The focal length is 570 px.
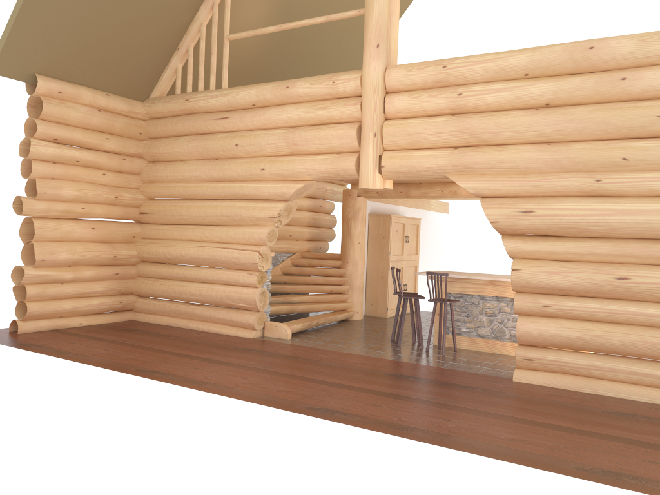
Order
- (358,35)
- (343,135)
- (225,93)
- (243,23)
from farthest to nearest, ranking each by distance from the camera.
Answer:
1. (358,35)
2. (243,23)
3. (225,93)
4. (343,135)

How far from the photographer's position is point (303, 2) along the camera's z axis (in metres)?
12.5

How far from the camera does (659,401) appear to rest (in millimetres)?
6749

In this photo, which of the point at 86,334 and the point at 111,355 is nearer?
the point at 111,355

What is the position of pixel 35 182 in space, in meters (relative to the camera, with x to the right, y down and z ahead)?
(-5.15, -1.13, 9.99)

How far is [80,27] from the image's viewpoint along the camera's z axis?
9.57 metres

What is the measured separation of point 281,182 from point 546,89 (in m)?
4.42

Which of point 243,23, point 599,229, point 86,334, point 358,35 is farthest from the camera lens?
point 358,35

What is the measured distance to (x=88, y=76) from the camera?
1032 centimetres

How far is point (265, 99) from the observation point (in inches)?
393

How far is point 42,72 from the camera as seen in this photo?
9686 millimetres

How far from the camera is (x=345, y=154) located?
30.0 feet

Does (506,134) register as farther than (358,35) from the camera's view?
No

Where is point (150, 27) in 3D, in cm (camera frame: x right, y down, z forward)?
(-328, -402, 1045)

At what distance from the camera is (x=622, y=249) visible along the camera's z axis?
7116 mm

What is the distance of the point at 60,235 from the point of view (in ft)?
33.3

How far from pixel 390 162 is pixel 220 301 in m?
4.08

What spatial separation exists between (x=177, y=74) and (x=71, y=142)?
2473mm

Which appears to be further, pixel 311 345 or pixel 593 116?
pixel 311 345

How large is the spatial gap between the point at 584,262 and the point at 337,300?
6.12 metres

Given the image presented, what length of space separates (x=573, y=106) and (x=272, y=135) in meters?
4.78

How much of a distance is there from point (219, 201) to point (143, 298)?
275cm

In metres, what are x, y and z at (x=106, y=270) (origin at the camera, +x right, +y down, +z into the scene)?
(-4.29, 0.44, 10.97)
